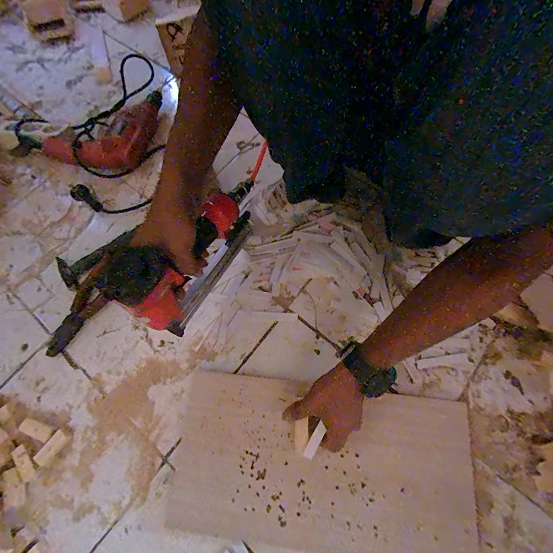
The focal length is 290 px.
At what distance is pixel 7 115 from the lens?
64.4cm

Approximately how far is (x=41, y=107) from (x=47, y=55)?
0.187m

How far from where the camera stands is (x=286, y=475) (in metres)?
0.413

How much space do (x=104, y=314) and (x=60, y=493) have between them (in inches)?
10.72

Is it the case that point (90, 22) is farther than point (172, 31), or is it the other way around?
point (90, 22)

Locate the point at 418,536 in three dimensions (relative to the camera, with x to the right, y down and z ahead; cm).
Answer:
(19.3, 35.2, 39.0)

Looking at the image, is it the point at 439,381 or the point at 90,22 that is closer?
the point at 439,381

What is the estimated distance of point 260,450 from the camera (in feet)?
1.385

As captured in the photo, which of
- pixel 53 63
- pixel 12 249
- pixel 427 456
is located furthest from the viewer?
pixel 53 63

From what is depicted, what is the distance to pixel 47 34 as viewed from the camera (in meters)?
0.765

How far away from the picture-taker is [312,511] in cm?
39.7

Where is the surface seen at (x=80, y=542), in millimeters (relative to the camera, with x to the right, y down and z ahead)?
(-280, 381, 412)

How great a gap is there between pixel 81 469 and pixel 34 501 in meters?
0.071

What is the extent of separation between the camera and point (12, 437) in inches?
17.25

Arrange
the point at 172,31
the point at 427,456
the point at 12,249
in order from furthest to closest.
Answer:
the point at 172,31
the point at 12,249
the point at 427,456

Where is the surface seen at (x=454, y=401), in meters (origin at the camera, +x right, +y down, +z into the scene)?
(0.282, 0.198, 0.455)

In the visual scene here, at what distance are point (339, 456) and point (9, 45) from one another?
1.241 meters

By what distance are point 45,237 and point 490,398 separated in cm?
86.7

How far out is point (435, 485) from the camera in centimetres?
41.4

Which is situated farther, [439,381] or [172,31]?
[172,31]

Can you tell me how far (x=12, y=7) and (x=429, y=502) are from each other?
1475 mm

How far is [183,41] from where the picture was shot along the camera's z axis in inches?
25.71

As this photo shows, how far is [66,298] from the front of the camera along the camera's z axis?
52.0cm
